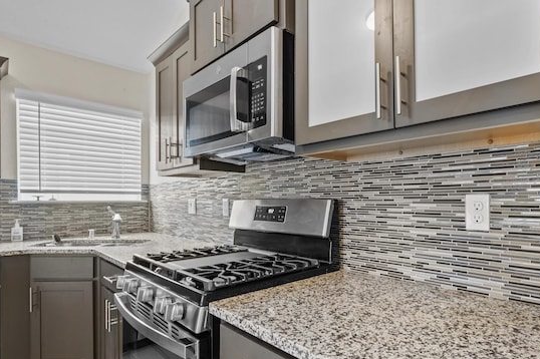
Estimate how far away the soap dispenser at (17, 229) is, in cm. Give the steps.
Endpoints: (17, 218), (17, 241)
Real span: about 17.6 cm
Span in the image = 241 - 218 = 23 px
Focal length: about 330 px
Distance from the camera = focal length * real span / span in the image = 330 * 17.6 / 23 = 252.5 cm
